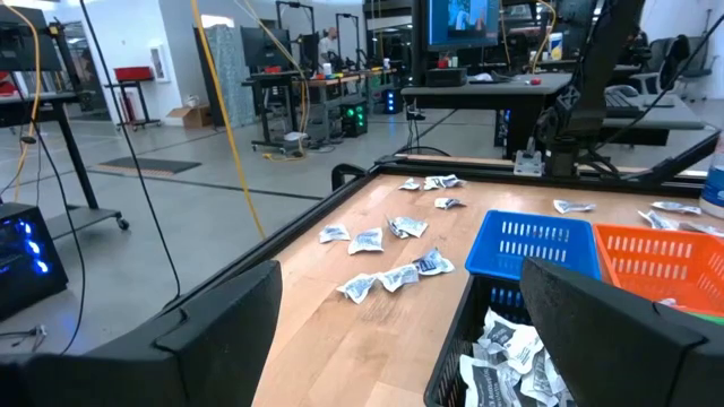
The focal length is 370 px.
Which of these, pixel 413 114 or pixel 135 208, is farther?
pixel 135 208

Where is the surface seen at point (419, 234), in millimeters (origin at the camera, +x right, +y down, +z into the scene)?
(77, 39, 526)

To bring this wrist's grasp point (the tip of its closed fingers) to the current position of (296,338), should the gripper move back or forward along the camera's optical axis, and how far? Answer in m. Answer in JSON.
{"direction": "forward", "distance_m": 0.236}

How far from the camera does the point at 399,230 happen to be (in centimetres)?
53.6

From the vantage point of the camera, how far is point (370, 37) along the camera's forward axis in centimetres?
464.6

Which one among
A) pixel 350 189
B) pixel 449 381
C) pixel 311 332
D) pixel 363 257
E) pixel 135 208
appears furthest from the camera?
pixel 135 208

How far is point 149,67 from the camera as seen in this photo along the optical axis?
4788 mm

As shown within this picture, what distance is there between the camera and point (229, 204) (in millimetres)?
2732

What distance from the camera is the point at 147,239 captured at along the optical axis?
2.294 metres

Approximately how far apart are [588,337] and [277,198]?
110.80 inches

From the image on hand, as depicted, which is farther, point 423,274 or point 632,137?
point 632,137

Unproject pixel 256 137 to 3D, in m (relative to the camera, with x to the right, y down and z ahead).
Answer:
(-1.367, -0.880, 4.592)

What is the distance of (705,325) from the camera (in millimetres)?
63

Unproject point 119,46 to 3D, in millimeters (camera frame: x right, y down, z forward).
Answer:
(-3208, -2097, 4727)

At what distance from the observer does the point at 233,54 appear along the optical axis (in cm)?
440.0

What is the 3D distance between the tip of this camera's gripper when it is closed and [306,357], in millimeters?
251

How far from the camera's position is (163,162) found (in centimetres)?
383.8

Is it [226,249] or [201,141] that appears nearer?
[226,249]

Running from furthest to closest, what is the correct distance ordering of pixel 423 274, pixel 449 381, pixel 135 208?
pixel 135 208 → pixel 423 274 → pixel 449 381

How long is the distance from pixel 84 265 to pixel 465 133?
12.008ft

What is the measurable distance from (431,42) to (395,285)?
903 millimetres

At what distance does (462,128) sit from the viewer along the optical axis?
446.2 cm

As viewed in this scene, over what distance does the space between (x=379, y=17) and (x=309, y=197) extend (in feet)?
10.228

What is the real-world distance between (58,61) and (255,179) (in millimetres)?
1527

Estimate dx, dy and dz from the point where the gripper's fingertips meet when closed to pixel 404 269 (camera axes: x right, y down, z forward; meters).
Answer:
(0.036, 0.055, 0.325)

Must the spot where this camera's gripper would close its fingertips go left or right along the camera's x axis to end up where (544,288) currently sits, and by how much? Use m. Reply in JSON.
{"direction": "right", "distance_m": 0.036}

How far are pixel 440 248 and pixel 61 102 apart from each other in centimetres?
257.7
